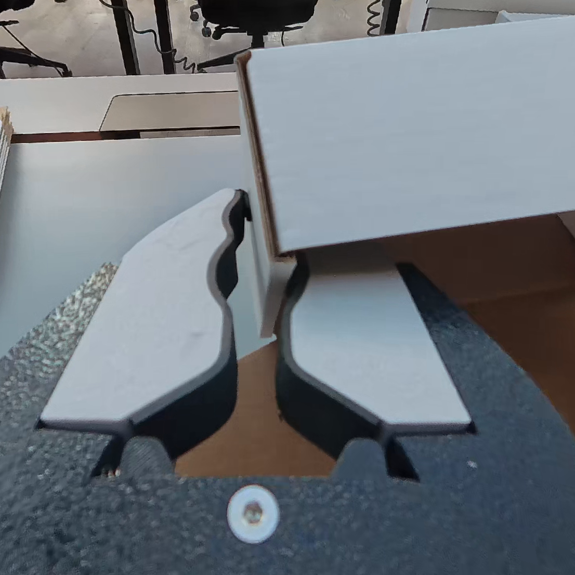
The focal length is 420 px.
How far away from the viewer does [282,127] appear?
0.09m

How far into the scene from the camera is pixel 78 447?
2.42 inches

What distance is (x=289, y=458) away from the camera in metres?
0.21

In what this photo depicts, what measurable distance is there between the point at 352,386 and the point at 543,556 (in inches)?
1.14

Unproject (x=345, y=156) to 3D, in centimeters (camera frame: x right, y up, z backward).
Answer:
(1.2, 2.8, -8.6)

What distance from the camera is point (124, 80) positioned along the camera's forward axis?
1.661 feet

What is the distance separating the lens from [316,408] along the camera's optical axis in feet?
0.24

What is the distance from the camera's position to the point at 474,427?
2.68 inches

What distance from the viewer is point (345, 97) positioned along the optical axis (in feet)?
0.30

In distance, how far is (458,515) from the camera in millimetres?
55

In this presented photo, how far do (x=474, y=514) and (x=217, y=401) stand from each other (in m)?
0.04

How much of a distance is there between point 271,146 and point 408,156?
0.03m

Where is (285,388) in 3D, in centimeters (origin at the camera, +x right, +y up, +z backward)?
(-0.1, -1.7, -7.7)

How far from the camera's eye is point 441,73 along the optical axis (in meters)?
0.10

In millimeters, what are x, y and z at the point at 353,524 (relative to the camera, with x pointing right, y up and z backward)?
(7, -27, -53)
